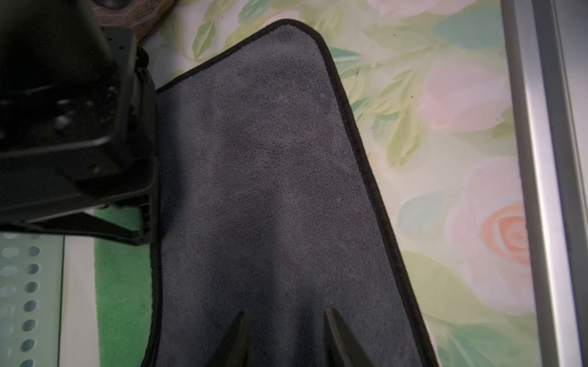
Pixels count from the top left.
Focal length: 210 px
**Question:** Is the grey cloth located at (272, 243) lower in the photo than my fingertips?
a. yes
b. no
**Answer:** b

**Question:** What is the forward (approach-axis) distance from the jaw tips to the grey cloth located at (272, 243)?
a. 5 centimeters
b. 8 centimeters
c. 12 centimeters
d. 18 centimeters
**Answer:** a

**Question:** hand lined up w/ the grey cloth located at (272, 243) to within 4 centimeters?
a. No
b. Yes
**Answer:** b

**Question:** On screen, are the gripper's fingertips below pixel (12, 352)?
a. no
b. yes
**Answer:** a

